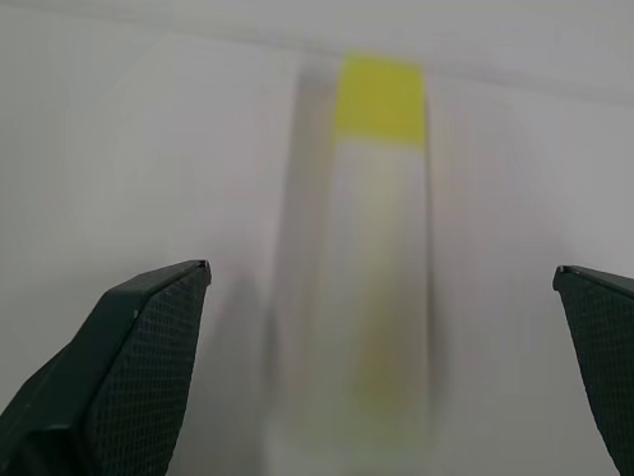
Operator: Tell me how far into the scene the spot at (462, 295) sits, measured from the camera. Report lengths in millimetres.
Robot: That's 119mm.
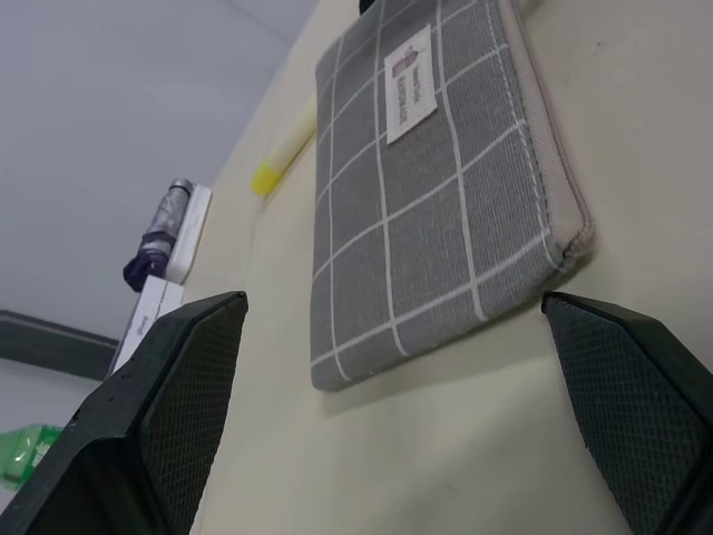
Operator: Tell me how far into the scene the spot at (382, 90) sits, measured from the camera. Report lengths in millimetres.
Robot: That's 197mm.
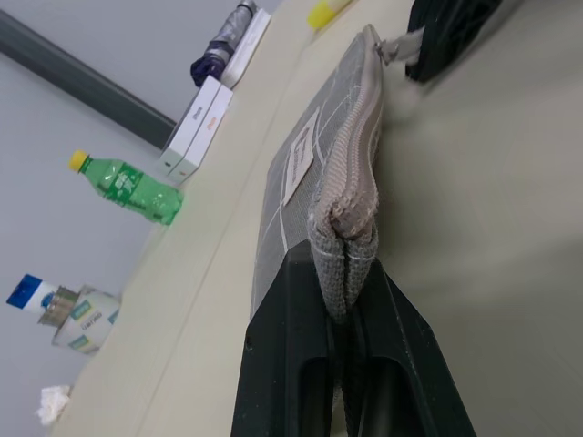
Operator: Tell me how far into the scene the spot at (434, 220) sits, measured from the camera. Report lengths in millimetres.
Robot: That's 126mm.
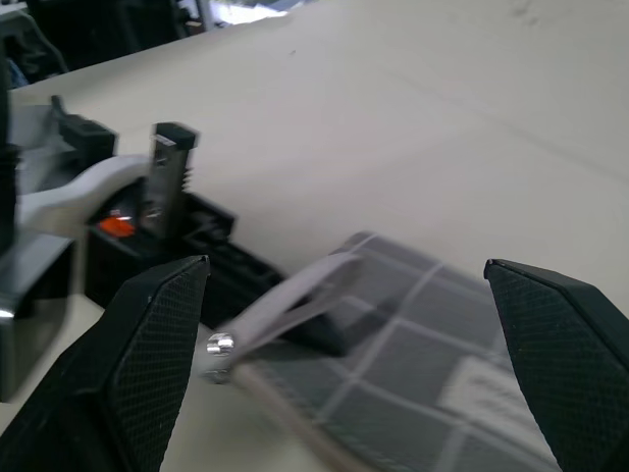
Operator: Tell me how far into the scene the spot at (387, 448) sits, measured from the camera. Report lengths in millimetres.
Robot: That's 131mm.
